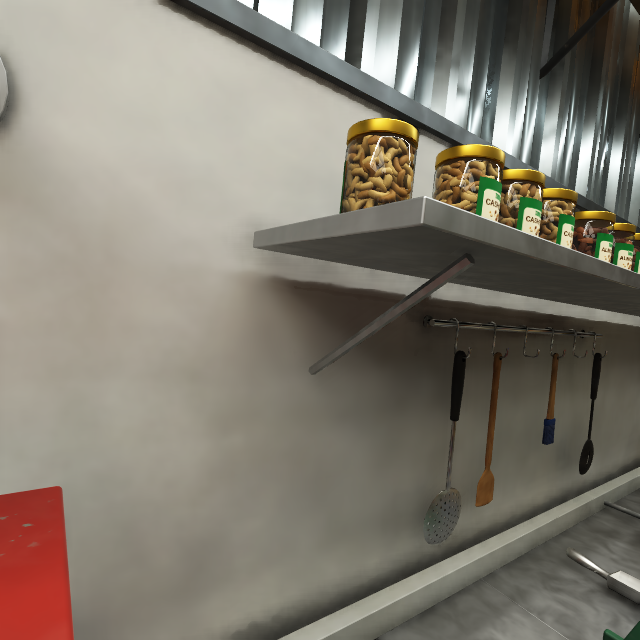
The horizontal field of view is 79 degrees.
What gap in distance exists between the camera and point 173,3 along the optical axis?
1.384 feet

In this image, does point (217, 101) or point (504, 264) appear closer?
point (504, 264)

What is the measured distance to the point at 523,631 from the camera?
0.67 m

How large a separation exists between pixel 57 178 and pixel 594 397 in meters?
1.22

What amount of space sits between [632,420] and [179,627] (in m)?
1.59

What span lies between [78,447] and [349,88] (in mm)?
569

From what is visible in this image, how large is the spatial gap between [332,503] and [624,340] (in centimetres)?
120.8

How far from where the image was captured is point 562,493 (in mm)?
1118

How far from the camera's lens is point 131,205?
16.41 inches

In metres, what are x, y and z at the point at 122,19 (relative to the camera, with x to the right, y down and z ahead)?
(-0.201, -0.305, 0.396)

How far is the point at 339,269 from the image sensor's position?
1.917 feet

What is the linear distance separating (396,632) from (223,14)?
0.91 meters

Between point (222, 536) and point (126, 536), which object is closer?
point (126, 536)

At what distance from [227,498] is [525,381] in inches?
29.56

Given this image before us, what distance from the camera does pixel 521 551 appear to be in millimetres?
877

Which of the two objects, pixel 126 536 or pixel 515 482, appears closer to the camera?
pixel 126 536

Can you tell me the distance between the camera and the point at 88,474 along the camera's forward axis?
0.42 meters

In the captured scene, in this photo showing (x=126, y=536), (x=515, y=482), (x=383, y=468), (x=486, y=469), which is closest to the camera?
(x=126, y=536)

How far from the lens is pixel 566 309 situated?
1.02 metres

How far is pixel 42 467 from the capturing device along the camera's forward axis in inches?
15.48

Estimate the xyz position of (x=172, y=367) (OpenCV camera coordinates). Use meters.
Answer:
(-0.173, 0.056, 0.457)

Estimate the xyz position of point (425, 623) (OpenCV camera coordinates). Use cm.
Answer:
(17.9, 51.4, 66.1)

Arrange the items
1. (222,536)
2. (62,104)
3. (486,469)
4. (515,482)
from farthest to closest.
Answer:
(515,482) → (486,469) → (222,536) → (62,104)
